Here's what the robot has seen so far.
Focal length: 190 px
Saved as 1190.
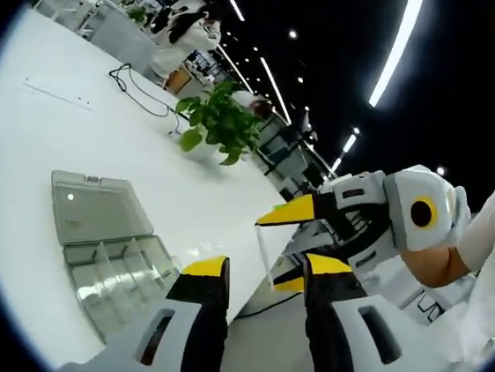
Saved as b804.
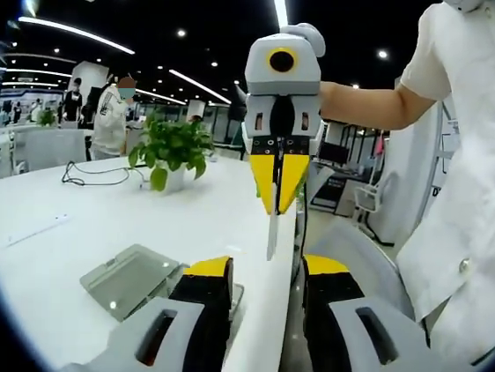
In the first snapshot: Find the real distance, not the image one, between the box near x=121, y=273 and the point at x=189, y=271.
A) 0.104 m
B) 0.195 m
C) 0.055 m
B) 0.195 m
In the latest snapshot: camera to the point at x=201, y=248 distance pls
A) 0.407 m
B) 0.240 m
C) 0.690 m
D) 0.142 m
A) 0.407 m
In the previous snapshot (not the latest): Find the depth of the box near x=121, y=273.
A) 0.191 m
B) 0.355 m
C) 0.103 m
A) 0.191 m
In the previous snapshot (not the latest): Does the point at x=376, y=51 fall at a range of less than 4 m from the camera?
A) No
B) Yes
B) Yes
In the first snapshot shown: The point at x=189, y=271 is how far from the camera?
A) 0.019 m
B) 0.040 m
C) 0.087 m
C) 0.087 m
